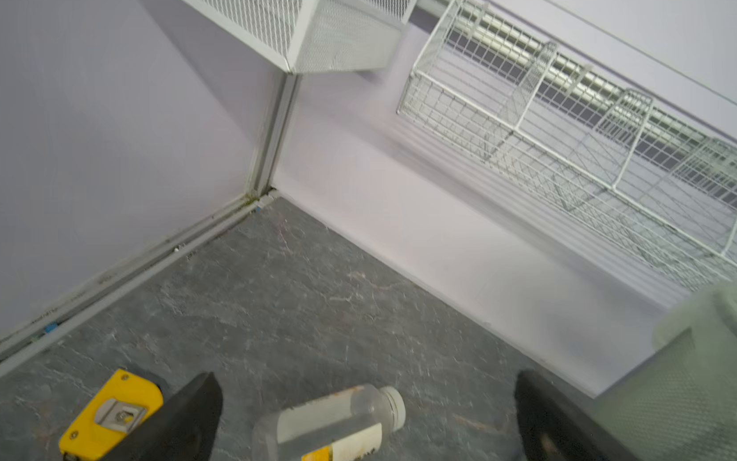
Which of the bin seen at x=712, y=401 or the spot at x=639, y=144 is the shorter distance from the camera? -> the bin seen at x=712, y=401
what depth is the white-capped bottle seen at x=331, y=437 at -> approximately 27.0 cm
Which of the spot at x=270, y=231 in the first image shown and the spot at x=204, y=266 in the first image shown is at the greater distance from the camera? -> the spot at x=270, y=231 in the first image shown
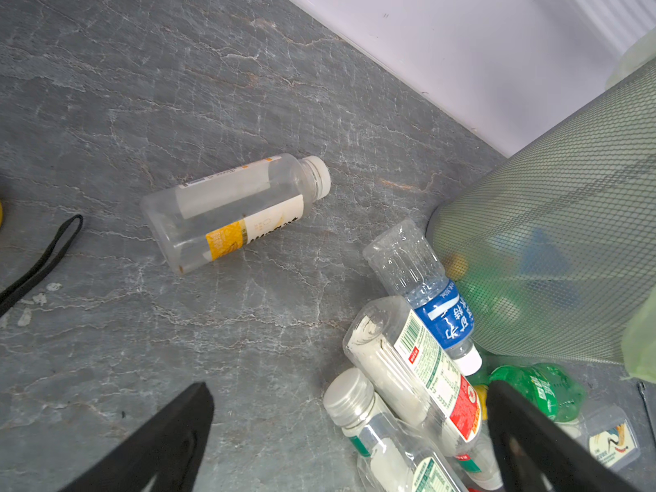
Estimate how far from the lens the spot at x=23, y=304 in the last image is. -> approximately 19.0 cm
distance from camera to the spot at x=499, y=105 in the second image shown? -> approximately 47.5 cm
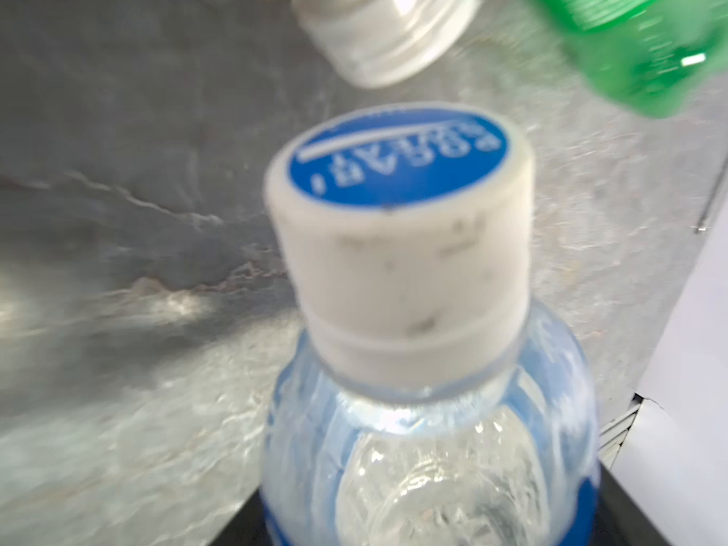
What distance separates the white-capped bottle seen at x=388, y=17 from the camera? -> approximately 7.0 cm
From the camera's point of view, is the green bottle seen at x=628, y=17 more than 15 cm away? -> no
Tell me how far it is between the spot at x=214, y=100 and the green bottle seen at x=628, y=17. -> approximately 11.6 cm
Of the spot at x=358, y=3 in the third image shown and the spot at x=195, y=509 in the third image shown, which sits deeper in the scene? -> the spot at x=195, y=509 in the third image shown
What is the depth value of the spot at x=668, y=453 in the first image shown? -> approximately 23.9 cm
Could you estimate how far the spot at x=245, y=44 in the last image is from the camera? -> approximately 9.2 cm
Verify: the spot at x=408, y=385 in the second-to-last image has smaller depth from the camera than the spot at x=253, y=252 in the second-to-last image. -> yes
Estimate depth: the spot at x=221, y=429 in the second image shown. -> approximately 21.4 cm
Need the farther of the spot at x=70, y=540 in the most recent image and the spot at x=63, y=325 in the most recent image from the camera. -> the spot at x=70, y=540 in the most recent image
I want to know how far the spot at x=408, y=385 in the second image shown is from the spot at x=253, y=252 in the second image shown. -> approximately 17.2 cm
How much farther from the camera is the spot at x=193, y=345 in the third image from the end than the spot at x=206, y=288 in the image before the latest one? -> 8.6 cm
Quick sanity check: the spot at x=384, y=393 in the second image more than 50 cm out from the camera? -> no
